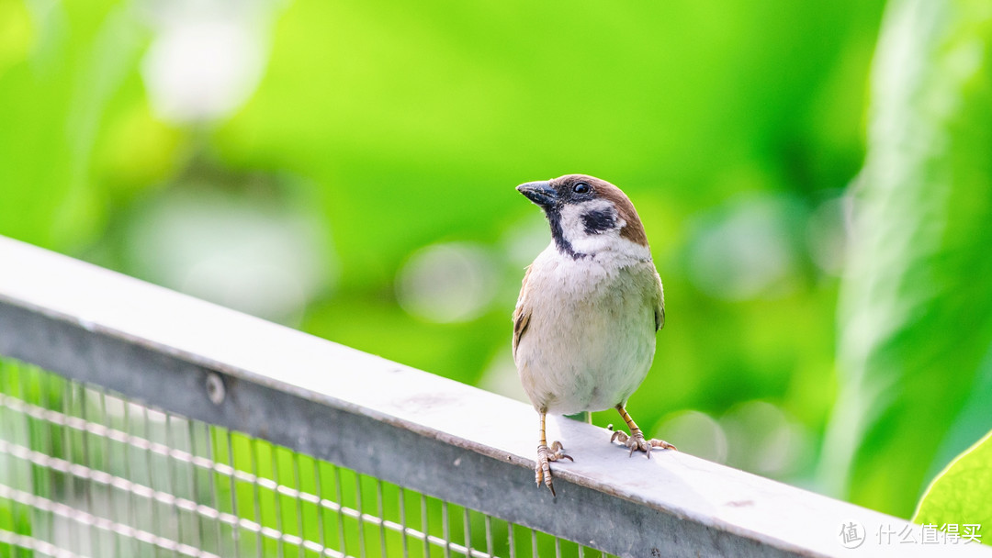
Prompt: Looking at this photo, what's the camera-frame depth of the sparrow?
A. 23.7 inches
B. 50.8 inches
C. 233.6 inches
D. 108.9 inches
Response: A. 23.7 inches

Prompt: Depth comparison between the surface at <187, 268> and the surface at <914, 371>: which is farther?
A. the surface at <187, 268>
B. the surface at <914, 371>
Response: A. the surface at <187, 268>

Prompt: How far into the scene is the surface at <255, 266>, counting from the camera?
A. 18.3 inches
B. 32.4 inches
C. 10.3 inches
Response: B. 32.4 inches

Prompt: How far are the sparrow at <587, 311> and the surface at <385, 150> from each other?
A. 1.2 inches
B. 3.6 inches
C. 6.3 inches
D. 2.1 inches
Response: C. 6.3 inches

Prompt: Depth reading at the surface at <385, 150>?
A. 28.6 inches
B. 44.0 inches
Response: A. 28.6 inches

